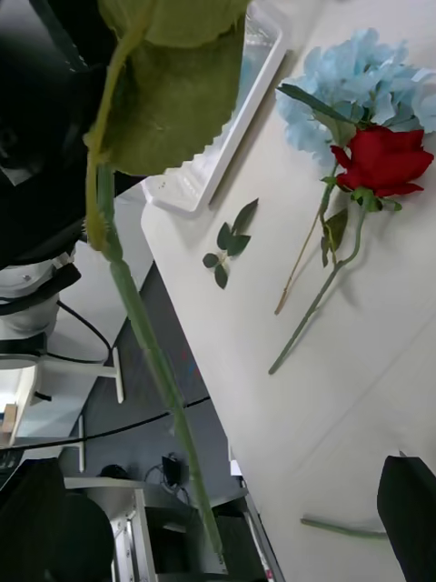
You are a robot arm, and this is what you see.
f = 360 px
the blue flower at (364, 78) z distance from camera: 331mm
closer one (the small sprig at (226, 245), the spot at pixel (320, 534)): the spot at pixel (320, 534)
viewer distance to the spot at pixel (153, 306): 2889mm
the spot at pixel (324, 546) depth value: 351mm
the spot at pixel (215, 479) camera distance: 1717mm
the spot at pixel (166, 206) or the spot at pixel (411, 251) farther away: the spot at pixel (166, 206)
